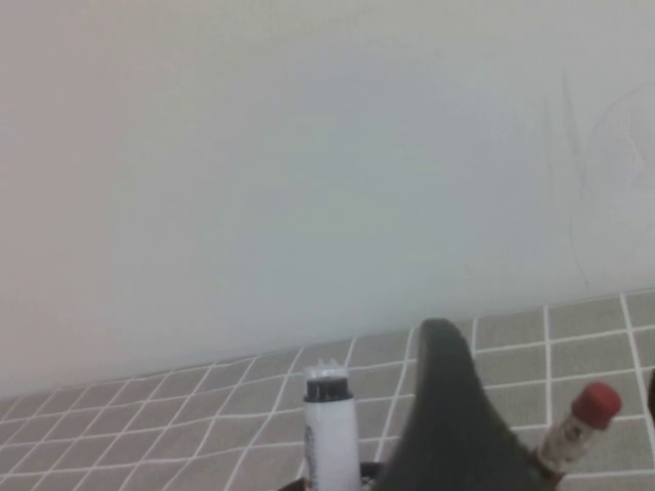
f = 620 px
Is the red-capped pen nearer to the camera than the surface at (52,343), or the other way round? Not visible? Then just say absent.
The red-capped pen.
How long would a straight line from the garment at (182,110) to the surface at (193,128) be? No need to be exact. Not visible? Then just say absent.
absent
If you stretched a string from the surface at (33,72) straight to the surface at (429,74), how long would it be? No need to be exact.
32cm.
